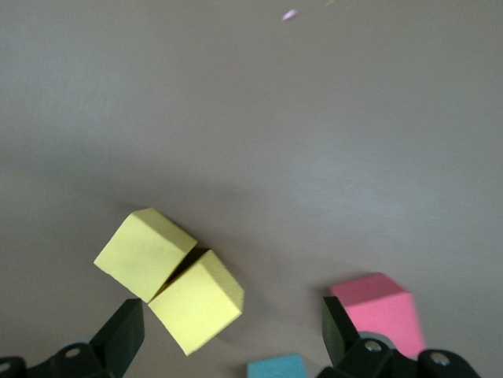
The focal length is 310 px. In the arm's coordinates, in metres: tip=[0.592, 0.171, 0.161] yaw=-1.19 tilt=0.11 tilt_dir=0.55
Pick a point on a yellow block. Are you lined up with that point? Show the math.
Yellow block: at (201, 302)
Going straight down, the gripper lands at: (245, 244)
Error right in the image ≈ -0.036 m
Error up in the image ≈ -0.039 m
Image right, in the arm's axes = (cos(yaw), sin(yaw)) = (cos(-1.19), sin(-1.19)) = (0.372, -0.928)
Image up, in the arm's axes = (-sin(yaw), cos(yaw)) = (0.928, 0.372)
Move = error right × image right + error up × image up = -0.036 × (0.372, -0.928) + (-0.039) × (0.928, 0.372) = (-0.050, 0.019) m
Goal = tip + move = (0.592, 0.171) + (-0.050, 0.019) = (0.542, 0.190) m
Length of the move = √((-0.050)² + 0.019²) = 0.053 m
Lined up (within 0.02 m)? 0.053 ≥ 0.02, so no
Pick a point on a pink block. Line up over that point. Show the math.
Pink block: at (378, 305)
Going straight down, the gripper lands at: (245, 244)
Error right in the image ≈ 0.122 m
Error up in the image ≈ -0.047 m
Image right, in the arm's axes = (cos(yaw), sin(yaw)) = (cos(-1.19), sin(-1.19)) = (0.372, -0.928)
Image up, in the arm's axes = (-sin(yaw), cos(yaw)) = (0.928, 0.372)
Move = error right × image right + error up × image up = 0.122 × (0.372, -0.928) + (-0.047) × (0.928, 0.372) = (0.002, -0.131) m
Goal = tip + move = (0.592, 0.171) + (0.002, -0.131) = (0.594, 0.040) m
Length of the move = √(0.002² + (-0.131)²) = 0.131 m
Lined up before the move (within 0.02 m)? 0.131 ≥ 0.02, so no
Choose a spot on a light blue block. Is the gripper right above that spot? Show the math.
Light blue block: at (285, 366)
Going straight down, the gripper lands at: (245, 244)
Error right in the image ≈ 0.041 m
Error up in the image ≈ -0.125 m
Image right, in the arm's axes = (cos(yaw), sin(yaw)) = (cos(-1.19), sin(-1.19)) = (0.372, -0.928)
Image up, in the arm's axes = (-sin(yaw), cos(yaw)) = (0.928, 0.372)
Move = error right × image right + error up × image up = 0.041 × (0.372, -0.928) + (-0.125) × (0.928, 0.372) = (-0.101, -0.085) m
Goal = tip + move = (0.592, 0.171) + (-0.101, -0.085) = (0.491, 0.086) m
Length of the move = √((-0.101)² + (-0.085)²) = 0.132 m
Lined up (within 0.02 m)? 0.132 ≥ 0.02, so no
